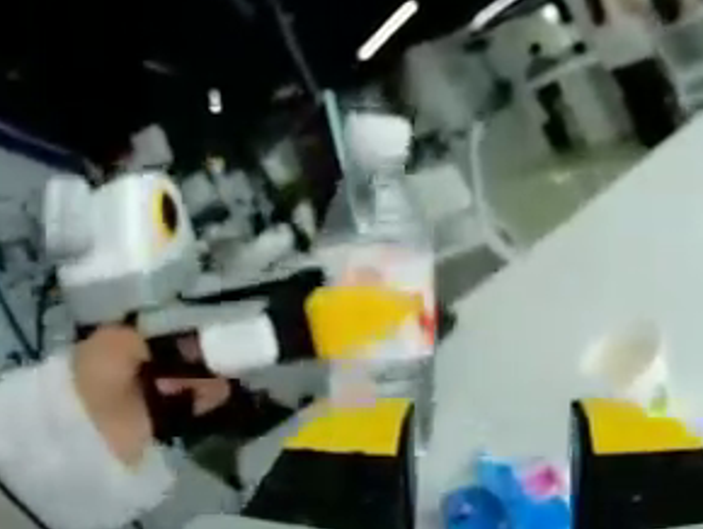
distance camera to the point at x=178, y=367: 9.5 inches
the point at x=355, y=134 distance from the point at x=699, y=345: 14.8 inches
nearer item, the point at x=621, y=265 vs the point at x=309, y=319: The point at x=309, y=319
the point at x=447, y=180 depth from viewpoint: 86.9 inches
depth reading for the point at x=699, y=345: 15.5 inches
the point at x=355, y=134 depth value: 9.9 inches
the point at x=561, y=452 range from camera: 15.8 inches
